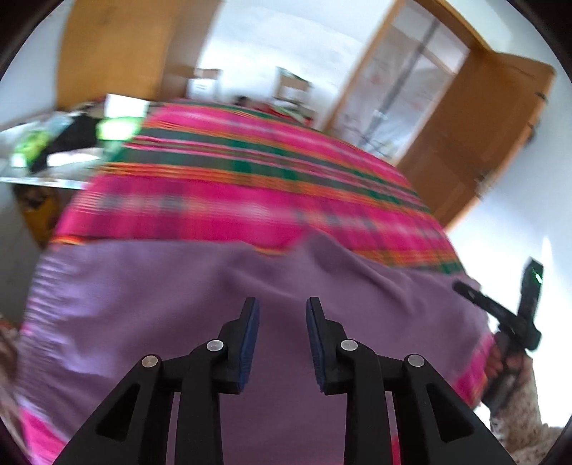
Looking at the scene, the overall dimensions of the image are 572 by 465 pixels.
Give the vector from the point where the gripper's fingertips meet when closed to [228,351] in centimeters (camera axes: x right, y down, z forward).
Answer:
(-2.1, 0.5, -5.5)

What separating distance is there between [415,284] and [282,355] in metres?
0.217

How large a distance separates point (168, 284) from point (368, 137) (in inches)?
77.83

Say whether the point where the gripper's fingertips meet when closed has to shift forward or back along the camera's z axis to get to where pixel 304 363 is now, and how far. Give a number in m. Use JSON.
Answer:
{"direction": "forward", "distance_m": 0.023}

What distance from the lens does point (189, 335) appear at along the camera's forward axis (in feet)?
0.422

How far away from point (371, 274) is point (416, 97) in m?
1.960

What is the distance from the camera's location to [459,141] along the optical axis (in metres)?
1.005

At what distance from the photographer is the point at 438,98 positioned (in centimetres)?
123.3

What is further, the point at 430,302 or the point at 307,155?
the point at 307,155

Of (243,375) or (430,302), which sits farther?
(430,302)

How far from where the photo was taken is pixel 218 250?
0.174 m

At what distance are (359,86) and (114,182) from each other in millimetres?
1786

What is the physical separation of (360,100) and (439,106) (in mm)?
720

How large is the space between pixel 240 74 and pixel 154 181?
133.6cm

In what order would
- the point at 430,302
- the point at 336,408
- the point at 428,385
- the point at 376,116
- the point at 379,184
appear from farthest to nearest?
the point at 376,116
the point at 379,184
the point at 430,302
the point at 336,408
the point at 428,385

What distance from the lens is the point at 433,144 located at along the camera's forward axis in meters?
1.288

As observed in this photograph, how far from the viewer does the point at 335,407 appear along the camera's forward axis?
0.465ft

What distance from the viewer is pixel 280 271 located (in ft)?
0.627

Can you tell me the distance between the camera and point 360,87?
4.336 ft

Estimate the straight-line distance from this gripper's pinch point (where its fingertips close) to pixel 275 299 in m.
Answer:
0.038

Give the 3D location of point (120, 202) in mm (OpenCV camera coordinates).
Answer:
(-185, -49, 194)

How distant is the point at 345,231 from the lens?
311 mm

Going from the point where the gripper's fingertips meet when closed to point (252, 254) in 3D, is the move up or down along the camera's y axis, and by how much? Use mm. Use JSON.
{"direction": "up", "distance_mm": 28}

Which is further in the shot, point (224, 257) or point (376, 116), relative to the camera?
point (376, 116)

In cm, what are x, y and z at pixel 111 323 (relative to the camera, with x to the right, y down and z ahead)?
(-11.8, 5.3, 10.9)

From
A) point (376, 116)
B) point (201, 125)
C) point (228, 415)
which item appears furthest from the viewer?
point (376, 116)

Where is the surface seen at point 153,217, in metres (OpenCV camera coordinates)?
(-0.139, -0.031, 0.202)
